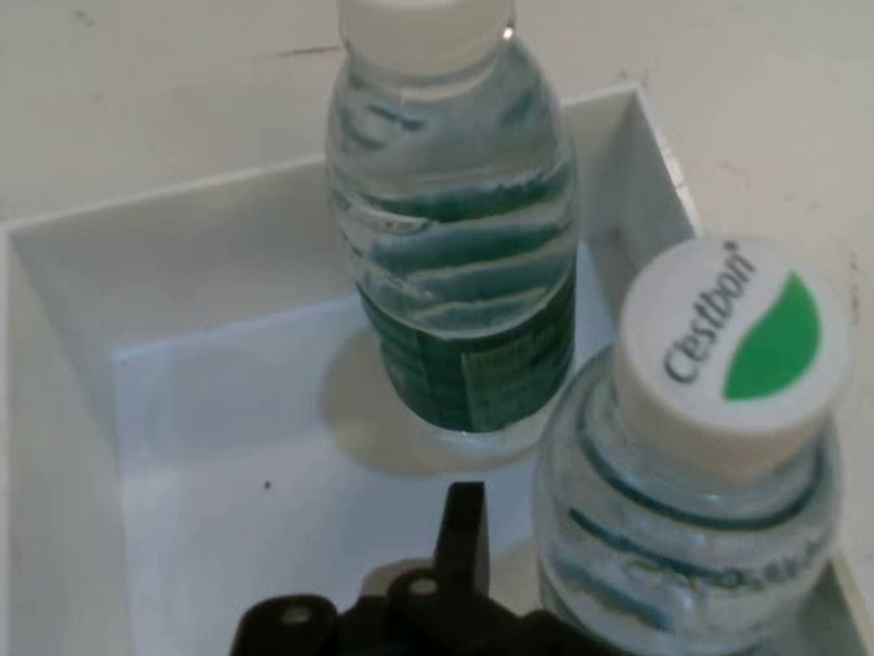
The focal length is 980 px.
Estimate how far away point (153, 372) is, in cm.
34.9
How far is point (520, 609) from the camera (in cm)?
30.4
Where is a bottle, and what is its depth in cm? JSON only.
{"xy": [687, 481], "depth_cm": 14.7}
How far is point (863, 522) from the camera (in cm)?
31.5
